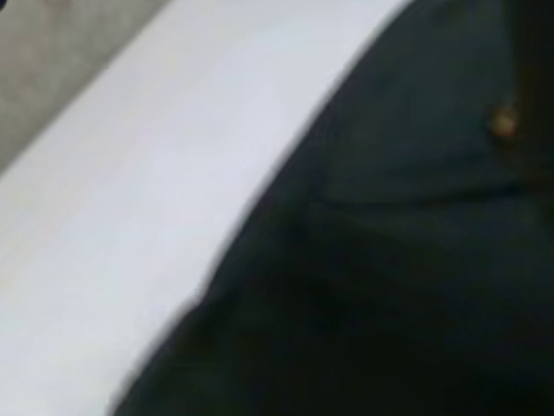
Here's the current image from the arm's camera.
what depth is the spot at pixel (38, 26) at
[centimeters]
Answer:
66.8 cm
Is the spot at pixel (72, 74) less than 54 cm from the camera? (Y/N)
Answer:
N
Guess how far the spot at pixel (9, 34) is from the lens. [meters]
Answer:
0.653 m
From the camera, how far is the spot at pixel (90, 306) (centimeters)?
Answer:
40.2 cm
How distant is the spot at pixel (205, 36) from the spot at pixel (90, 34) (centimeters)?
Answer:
14.8 cm
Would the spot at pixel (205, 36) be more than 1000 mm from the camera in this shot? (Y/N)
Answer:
N
